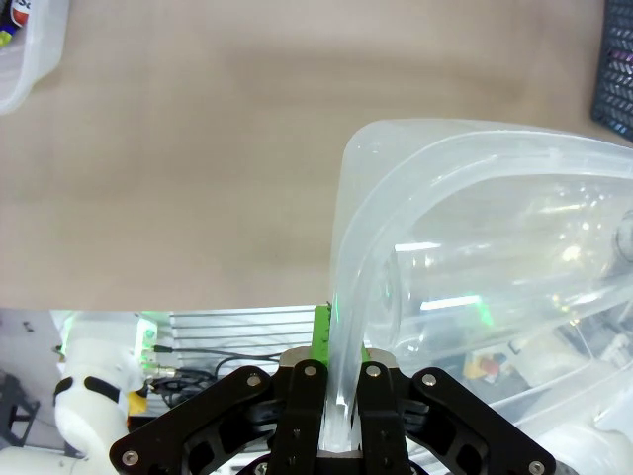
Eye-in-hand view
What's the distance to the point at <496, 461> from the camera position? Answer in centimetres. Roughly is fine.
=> Somewhere near 7 centimetres.
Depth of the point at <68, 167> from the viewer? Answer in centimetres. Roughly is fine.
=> Approximately 29 centimetres.
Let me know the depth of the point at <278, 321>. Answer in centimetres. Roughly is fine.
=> The point at <278, 321> sits about 67 centimetres away.
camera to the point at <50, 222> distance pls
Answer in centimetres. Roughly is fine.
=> That's 32 centimetres.
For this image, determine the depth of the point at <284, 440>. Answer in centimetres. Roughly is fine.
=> Looks like 8 centimetres.
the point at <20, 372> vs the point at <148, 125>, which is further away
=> The farther one is the point at <20, 372>.
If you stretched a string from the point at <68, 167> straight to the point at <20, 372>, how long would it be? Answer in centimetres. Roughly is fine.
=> My estimate is 212 centimetres.
